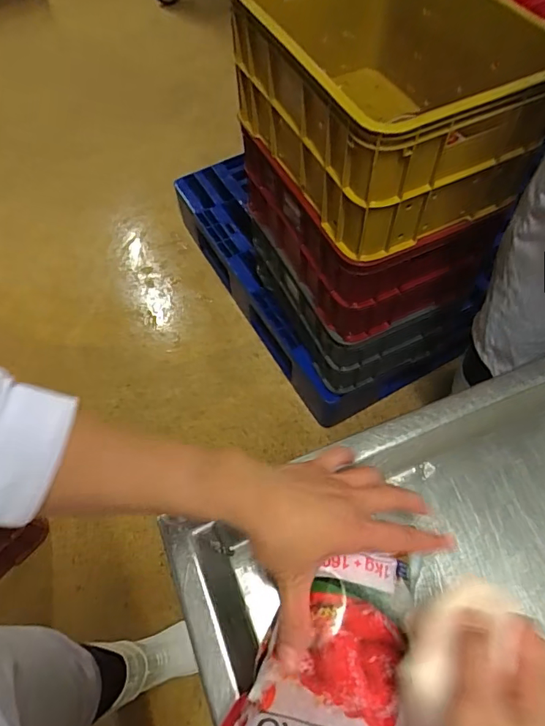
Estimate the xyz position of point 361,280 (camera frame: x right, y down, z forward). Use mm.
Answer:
(169, -156, 906)

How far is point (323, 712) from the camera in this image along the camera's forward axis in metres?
0.331

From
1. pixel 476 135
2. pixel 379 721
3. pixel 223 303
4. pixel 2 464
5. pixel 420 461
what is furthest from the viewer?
pixel 223 303

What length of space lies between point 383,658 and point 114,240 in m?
1.692

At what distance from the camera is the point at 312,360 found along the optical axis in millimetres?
1271

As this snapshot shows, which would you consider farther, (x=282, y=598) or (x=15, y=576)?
(x=15, y=576)

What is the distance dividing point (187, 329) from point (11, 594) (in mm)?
864

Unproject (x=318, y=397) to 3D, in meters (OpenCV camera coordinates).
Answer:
(0.128, 0.097, 1.343)

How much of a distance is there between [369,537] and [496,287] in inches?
22.38

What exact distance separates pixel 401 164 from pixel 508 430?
1.232 ft

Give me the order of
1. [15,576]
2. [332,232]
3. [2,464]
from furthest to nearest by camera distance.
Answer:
[15,576]
[332,232]
[2,464]

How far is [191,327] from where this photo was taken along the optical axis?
1.595m

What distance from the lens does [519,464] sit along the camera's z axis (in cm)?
48.9

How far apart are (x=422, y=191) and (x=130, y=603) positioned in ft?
3.591

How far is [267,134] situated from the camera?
3.086 ft

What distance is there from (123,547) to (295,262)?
0.825m

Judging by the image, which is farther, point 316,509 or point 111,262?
point 111,262

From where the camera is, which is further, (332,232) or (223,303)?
(223,303)

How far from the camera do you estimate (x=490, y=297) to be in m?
0.792

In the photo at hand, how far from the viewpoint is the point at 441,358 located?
1291mm

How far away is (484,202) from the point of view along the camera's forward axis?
83.2 cm

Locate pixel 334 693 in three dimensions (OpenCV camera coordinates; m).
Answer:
(0.043, 0.230, 0.333)

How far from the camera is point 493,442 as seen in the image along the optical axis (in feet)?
1.626
